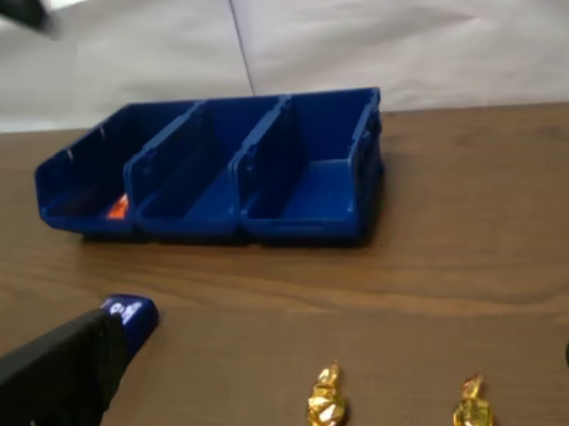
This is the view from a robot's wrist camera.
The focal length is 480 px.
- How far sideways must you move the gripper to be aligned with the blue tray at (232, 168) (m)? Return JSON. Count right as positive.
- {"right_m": -0.103}
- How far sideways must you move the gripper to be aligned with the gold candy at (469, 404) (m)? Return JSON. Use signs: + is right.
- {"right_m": 0.060}
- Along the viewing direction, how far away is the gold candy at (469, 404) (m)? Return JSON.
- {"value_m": 0.253}
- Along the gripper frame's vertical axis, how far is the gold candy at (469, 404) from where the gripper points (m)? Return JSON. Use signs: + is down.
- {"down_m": 0.157}
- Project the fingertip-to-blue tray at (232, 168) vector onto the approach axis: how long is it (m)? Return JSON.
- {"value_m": 0.268}
